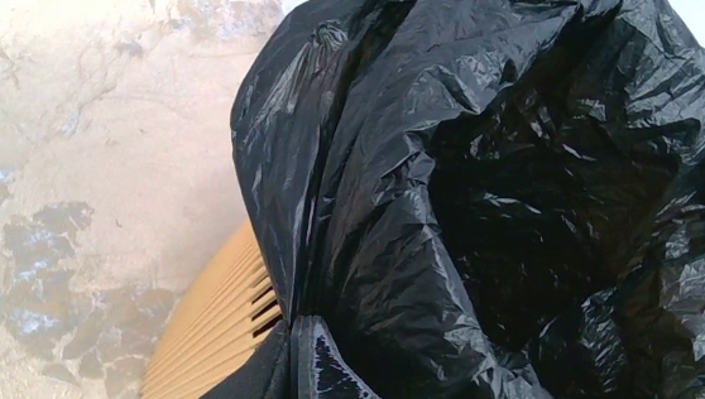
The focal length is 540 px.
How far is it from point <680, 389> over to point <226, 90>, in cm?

40.7 centimetres.

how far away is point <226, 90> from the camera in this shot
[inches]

19.5 inches.

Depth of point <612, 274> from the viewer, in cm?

30.2 centimetres.

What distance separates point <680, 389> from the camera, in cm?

25.6 centimetres.

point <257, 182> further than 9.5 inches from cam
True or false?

False.

